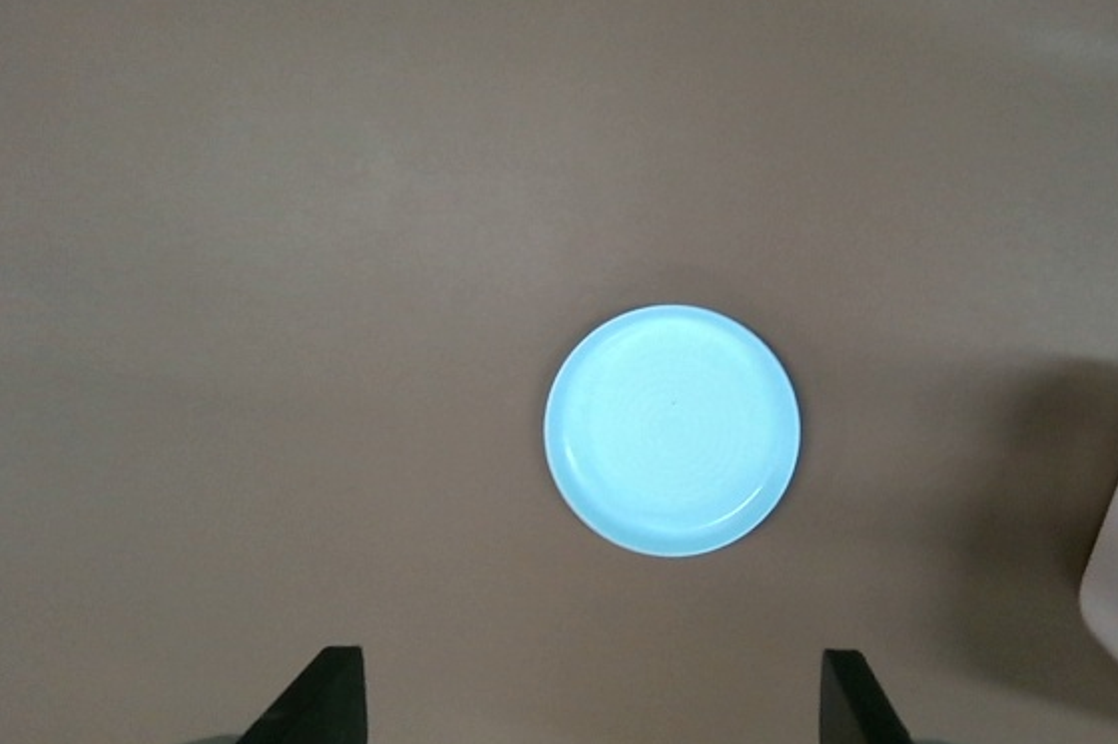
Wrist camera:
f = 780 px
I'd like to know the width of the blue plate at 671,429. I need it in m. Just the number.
0.186

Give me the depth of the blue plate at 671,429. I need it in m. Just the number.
0.579

